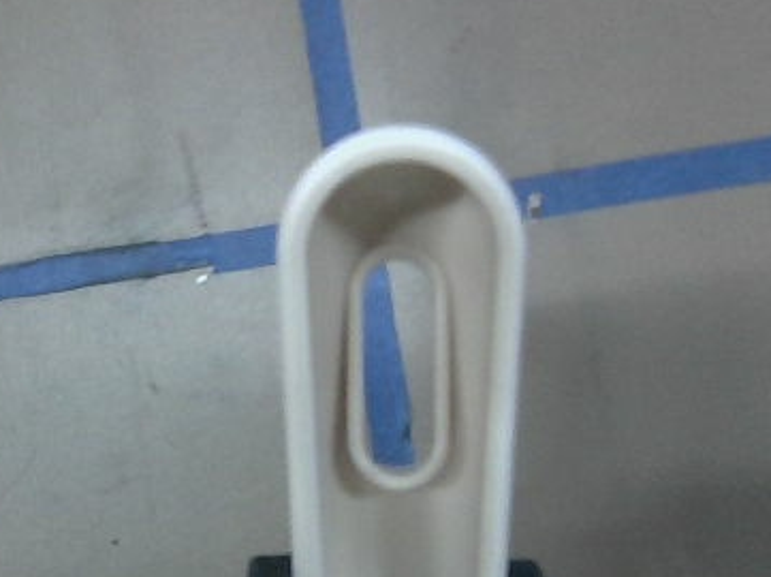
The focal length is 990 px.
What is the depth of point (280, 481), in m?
0.240
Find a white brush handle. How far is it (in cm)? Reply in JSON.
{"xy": [402, 550], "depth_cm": 15.6}
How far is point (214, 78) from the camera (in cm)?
24.2
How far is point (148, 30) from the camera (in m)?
0.245
